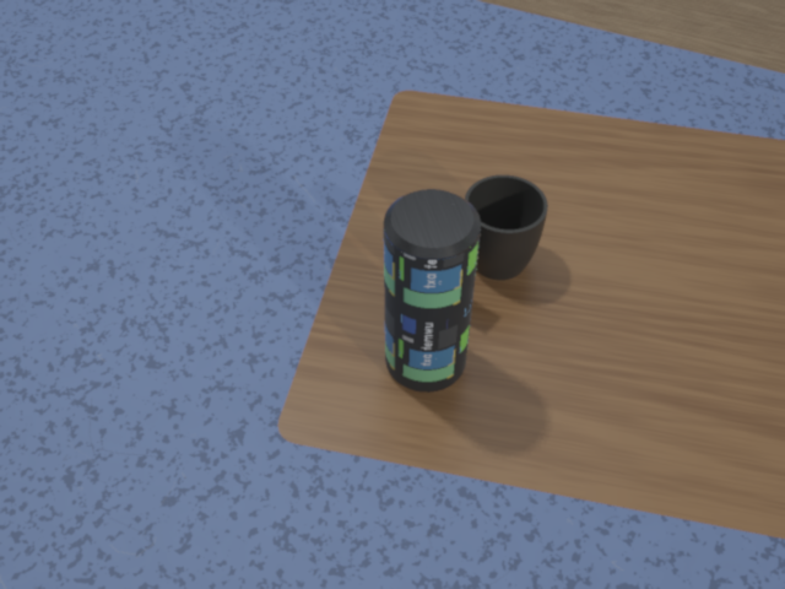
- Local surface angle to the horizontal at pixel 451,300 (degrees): 90 degrees
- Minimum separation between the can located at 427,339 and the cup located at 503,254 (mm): 52 mm
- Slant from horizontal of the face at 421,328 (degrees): 90 degrees
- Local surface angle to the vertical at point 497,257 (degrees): 6 degrees
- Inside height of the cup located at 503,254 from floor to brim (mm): 53 mm
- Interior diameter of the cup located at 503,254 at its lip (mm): 51 mm
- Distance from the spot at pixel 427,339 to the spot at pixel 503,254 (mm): 109 mm
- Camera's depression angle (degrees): 50 degrees
